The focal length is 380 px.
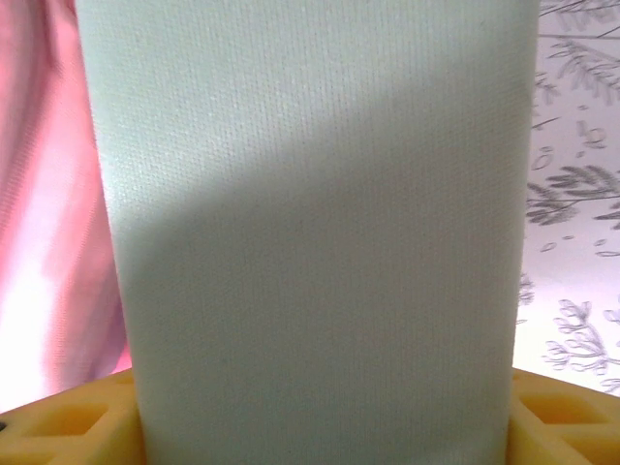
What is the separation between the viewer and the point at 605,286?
6.68 inches

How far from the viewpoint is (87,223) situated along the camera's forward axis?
0.166 meters

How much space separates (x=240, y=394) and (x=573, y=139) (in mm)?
184

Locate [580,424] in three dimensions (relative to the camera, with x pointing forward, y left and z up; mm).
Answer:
(59, -42, -30)

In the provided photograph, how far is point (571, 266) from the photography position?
0.175m

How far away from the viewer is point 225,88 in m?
0.055

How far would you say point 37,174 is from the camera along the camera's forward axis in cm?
15.8

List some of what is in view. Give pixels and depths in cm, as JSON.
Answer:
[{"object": "floral table", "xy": [575, 194], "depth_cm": 17.3}, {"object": "student bag", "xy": [39, 194], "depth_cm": 15.9}]

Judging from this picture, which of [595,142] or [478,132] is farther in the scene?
[595,142]

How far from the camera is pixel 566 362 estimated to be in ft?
0.581

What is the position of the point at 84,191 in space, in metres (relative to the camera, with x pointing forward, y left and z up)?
(0.164, 0.100, 0.018)

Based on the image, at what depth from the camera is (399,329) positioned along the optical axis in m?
0.061

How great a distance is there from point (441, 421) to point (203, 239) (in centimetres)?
5.0

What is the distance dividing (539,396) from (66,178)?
0.599ft

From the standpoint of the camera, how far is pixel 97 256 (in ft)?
0.556

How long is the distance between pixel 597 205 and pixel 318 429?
17.2 centimetres

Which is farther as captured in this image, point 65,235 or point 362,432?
point 65,235

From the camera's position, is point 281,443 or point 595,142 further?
point 595,142
